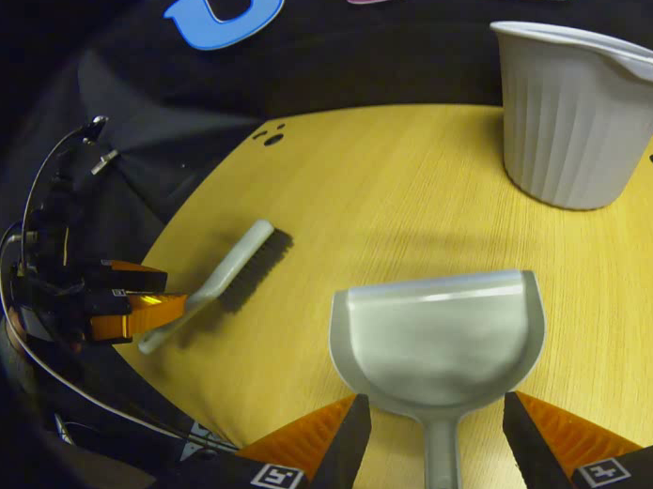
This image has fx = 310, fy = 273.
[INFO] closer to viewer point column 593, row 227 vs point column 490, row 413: point column 490, row 413
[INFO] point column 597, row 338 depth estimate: 8 in
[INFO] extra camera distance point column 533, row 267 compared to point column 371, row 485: 3 in
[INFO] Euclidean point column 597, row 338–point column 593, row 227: 7 in
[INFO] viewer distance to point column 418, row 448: 8 in
